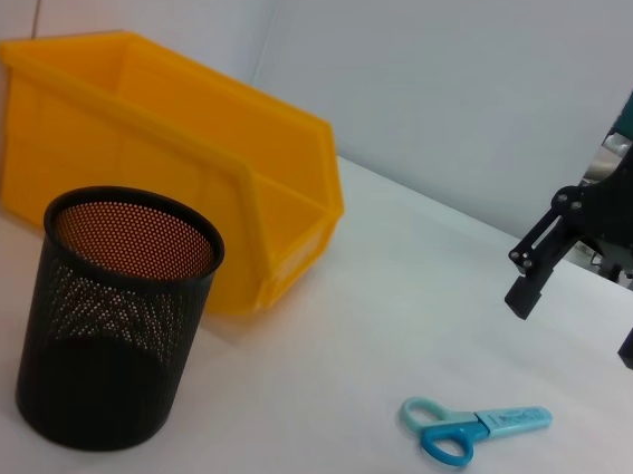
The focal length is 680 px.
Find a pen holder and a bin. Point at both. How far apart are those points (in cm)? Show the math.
Pen holder: at (130, 262), depth ≈ 36.4 cm
Bin: at (109, 107), depth ≈ 40.8 cm
Difference in the image plane ≈ 9.4 cm
Depth difference = 40.8 − 36.4 = 4.4 cm
Total distance = √(difference in the image plane² + depth difference²) = √(9.4² + 4.4²) = 10.4 cm
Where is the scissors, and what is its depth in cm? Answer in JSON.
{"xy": [462, 427], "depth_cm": 42.7}
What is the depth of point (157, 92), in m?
0.536
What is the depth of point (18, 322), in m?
0.390
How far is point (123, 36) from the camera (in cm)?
52.5
